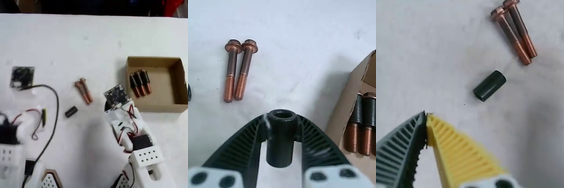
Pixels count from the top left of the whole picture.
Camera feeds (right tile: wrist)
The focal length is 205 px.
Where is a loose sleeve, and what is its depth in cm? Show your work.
Pixel: (490, 85)
Edges: (476, 97), (502, 74)
Span in the image = √((502 − 476)² + (97 − 74)²) = 35 px
Real span ≈ 3.7 cm
Distance from the camera = focal length × real span / span in the image = 205 × 3.7 / 35 = 21.7 cm
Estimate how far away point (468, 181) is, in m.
0.081
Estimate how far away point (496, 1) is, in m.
0.245
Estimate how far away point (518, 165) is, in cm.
22.2
